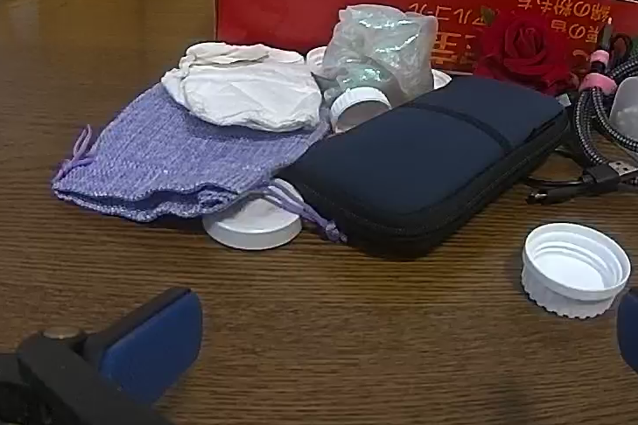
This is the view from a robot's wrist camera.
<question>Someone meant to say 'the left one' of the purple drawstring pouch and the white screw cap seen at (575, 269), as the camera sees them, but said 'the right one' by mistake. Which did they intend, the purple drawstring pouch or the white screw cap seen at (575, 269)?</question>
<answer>The purple drawstring pouch.</answer>
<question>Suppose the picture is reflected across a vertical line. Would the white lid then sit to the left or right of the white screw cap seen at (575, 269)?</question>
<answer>Right.</answer>
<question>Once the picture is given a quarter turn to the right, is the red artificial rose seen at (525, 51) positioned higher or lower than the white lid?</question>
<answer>Lower.</answer>
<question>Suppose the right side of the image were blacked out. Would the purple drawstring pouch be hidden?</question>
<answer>No.</answer>
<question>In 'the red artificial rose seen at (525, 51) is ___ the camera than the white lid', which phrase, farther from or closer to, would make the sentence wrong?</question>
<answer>Closer to.</answer>
